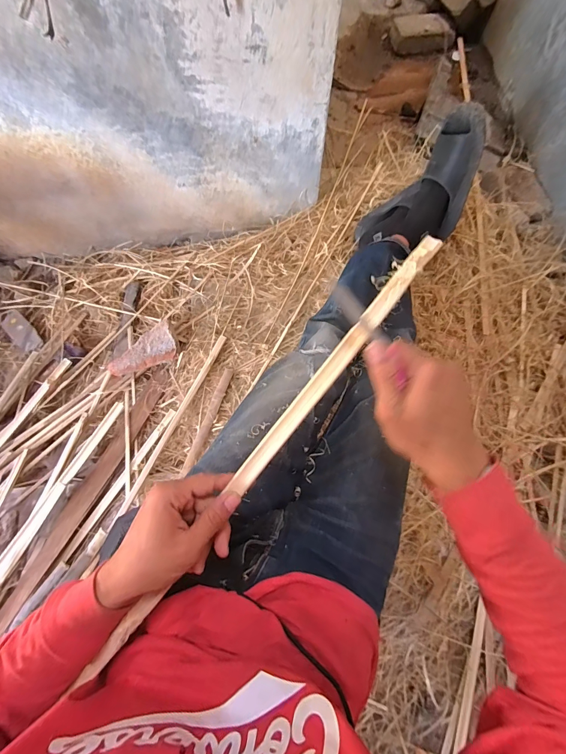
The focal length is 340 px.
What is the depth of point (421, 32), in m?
1.181
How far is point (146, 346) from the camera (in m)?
0.835
